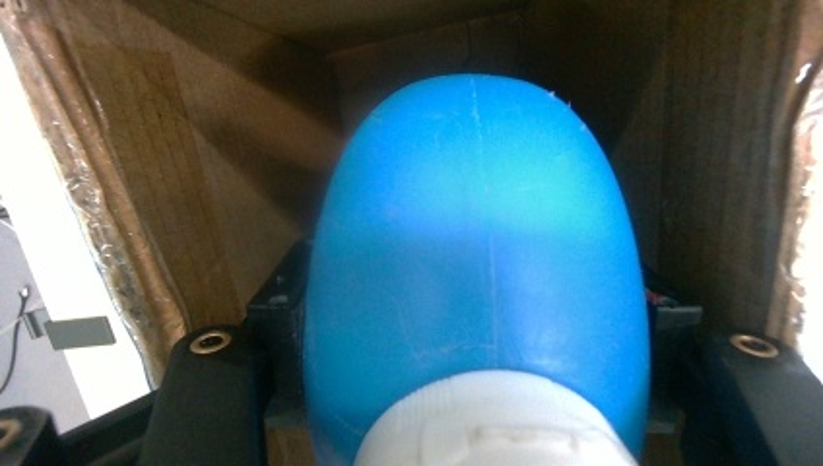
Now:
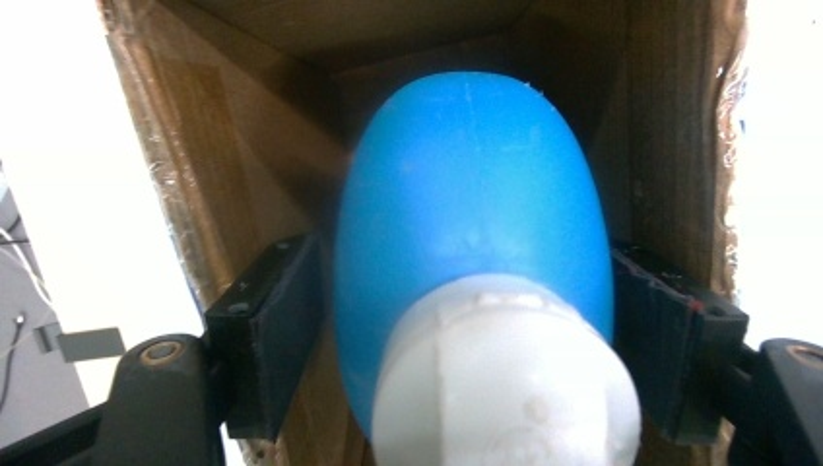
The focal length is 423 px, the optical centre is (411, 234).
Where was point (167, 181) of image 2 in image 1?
[90, 201]
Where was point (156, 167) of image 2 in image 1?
[73, 185]
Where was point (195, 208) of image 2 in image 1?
[128, 233]
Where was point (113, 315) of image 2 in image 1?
[101, 303]
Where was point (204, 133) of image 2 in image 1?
[146, 135]
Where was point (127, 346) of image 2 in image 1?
[115, 335]
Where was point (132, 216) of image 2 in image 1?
hidden
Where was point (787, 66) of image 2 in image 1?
out of view
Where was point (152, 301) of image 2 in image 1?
hidden
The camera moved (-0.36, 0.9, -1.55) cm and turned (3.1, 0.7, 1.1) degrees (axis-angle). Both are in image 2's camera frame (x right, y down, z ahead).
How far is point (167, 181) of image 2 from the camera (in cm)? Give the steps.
Match in image 1: (90, 201)
Lens distortion: small
Without the rotation = (90, 201) rotated by (-3.1, -0.7, -1.1) degrees = (82, 230)
Parallax in x = 82 - 167 = -85 px
Pixels from centre = 82 - 411 = -329 px
Depth = (focal length × move right - pixels from centre × move ahead) / parallax = (423 × (-0.36) - (-329) × (-1.55)) / (-85) = (-152.28 - 509.95) / (-85) = -662.23 / (-85) = 7.8 cm
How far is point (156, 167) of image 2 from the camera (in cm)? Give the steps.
Match in image 1: (73, 185)
Lens distortion: small
Without the rotation = (73, 185) rotated by (-3.1, -0.7, -1.1) degrees = (65, 214)
Parallax in x = 65 - 156 = -91 px
Pixels from centre = 65 - 411 = -346 px
Depth = (focal length × move right - pixels from centre × move ahead) / parallax = (423 × (-0.36) - (-346) × (-1.55)) / (-91) = (-152.28 - 536.3) / (-91) = -688.58 / (-91) = 7.6 cm
